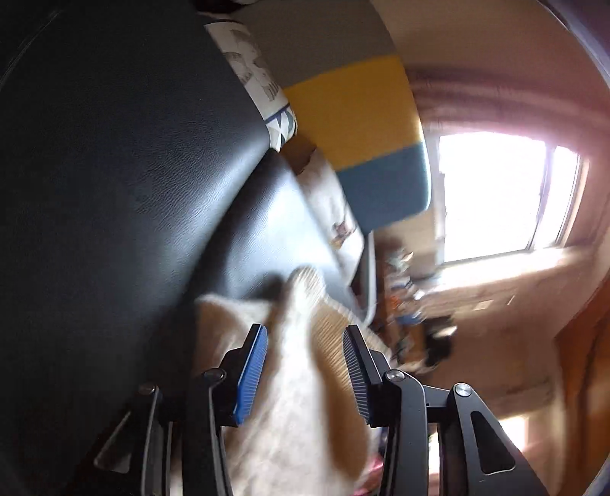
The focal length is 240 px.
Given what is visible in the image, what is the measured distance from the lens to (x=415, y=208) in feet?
3.401

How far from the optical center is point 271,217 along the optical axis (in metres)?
0.287

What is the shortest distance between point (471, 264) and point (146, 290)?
2127 mm

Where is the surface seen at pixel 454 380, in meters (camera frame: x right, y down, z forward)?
(1.989, 1.522, 2.385)

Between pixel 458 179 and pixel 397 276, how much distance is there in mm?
761

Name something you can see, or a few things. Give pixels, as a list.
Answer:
- bright window (503,194)

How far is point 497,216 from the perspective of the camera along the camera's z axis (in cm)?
127.2

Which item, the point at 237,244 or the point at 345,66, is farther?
the point at 345,66

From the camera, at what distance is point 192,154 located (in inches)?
6.99

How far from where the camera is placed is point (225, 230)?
21.1 cm

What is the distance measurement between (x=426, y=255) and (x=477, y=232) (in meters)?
0.472

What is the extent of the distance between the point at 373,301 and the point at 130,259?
94.8 centimetres

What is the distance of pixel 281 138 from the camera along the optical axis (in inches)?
22.80

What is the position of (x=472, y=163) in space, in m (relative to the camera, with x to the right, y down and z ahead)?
(1.015, -0.621, 1.054)

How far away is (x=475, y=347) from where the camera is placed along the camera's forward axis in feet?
7.852

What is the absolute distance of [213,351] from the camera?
13.3 cm

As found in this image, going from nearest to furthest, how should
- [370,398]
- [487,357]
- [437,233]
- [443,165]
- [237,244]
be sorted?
1. [370,398]
2. [237,244]
3. [443,165]
4. [437,233]
5. [487,357]

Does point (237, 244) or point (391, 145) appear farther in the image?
point (391, 145)
